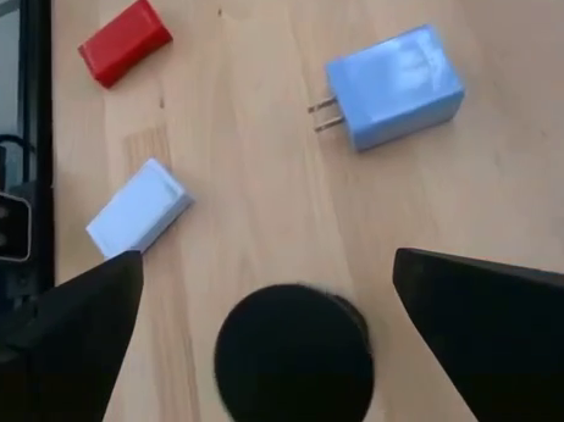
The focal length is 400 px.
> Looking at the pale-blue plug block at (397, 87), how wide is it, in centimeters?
Close to 5.6 cm.
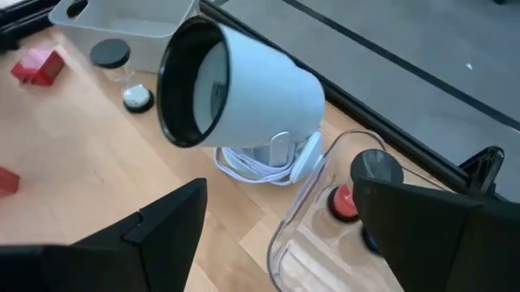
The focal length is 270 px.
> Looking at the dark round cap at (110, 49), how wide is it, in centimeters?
Close to 4.8 cm.
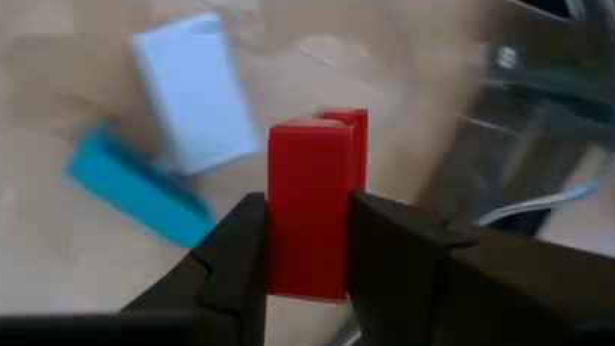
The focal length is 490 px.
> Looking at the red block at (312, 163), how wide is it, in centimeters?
Close to 1.5 cm.
